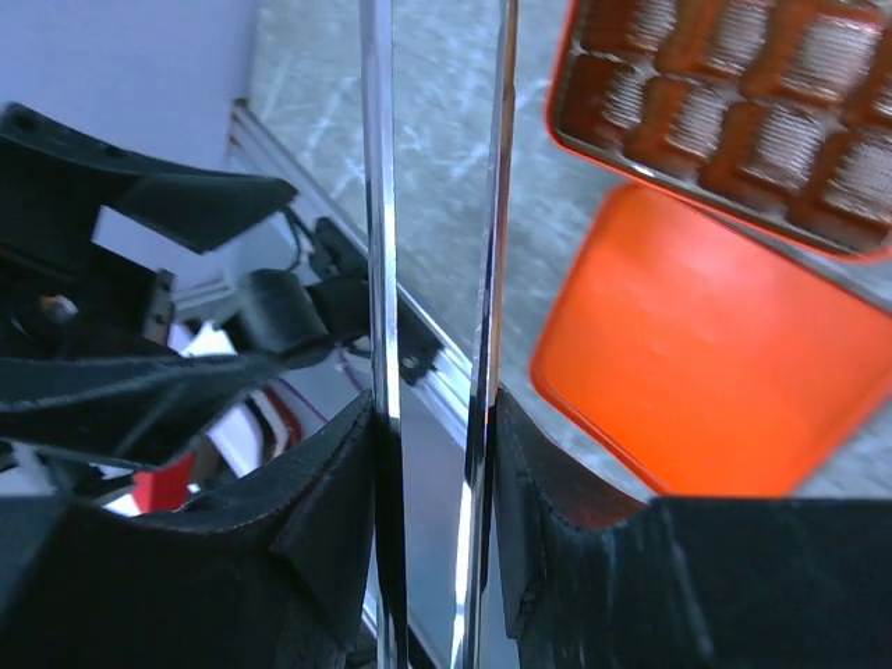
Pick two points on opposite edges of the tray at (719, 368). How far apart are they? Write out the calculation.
True size ≈ 19.0 cm
Opposite edges: (563, 288), (842, 441)
Apparent size = √((842 - 563)² + (441 - 288)²) = 318 px
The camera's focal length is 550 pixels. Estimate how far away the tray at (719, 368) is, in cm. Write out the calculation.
Depth = focal length × true size / apparent size = 550 × 19.0 / 318 = 32.9 cm
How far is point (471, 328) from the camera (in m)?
0.482
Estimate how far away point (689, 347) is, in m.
0.345
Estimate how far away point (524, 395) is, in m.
0.462
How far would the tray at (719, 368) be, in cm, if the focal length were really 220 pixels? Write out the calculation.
Depth = focal length × true size / apparent size = 220 × 19.0 / 318 = 13.1 cm
